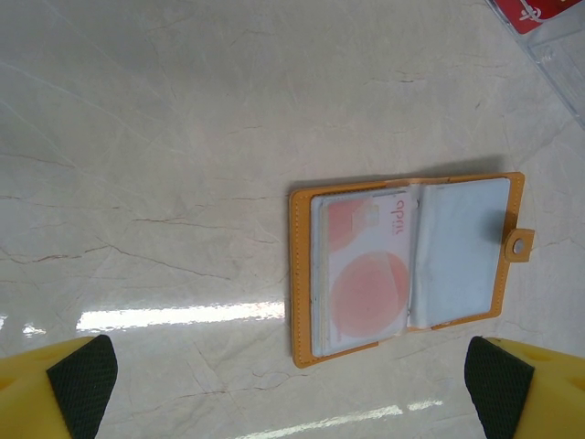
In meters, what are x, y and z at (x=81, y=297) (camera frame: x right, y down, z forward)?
(-0.092, 0.034, 0.159)

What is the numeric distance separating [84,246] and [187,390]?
9.4 centimetres

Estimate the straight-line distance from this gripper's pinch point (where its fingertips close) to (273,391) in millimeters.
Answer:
137

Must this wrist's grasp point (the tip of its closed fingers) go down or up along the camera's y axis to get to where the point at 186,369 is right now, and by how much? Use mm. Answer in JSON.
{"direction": "down", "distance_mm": 43}

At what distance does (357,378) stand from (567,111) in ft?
0.774

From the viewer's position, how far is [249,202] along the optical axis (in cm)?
17.8

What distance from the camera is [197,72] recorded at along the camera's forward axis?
0.508 ft

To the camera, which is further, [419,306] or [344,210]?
[419,306]

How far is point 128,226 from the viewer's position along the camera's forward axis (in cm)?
15.9

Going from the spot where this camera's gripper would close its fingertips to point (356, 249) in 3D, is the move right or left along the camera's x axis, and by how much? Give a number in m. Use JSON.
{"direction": "right", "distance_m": 0.037}

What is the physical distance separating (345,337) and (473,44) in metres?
0.186

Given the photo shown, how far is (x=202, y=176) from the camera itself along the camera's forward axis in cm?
16.6

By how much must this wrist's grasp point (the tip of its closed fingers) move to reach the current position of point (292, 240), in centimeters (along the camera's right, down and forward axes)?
(0.2, -2.5, 9.4)

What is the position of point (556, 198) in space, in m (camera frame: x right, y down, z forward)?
(0.204, -0.017, 0.270)

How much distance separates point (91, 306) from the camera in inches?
6.36

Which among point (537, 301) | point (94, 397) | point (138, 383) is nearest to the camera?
point (94, 397)

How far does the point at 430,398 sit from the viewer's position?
0.888 feet

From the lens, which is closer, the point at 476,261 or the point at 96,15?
the point at 96,15

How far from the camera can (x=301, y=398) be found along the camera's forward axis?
0.727 feet

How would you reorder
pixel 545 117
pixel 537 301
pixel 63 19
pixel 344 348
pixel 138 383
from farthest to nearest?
pixel 537 301, pixel 545 117, pixel 344 348, pixel 138 383, pixel 63 19

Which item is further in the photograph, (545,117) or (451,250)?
(545,117)

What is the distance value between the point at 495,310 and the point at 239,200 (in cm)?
20.1

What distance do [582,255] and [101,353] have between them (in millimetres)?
367

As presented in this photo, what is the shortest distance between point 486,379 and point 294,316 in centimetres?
12.2

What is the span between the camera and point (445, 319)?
234 mm

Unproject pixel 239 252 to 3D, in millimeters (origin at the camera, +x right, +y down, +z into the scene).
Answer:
(-24, 16, 183)

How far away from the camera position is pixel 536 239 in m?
0.272
